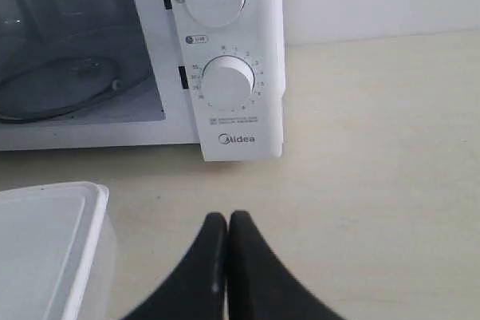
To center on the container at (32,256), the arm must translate left.
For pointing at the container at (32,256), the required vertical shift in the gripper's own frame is down.
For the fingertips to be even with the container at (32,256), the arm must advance 6.1 inches.
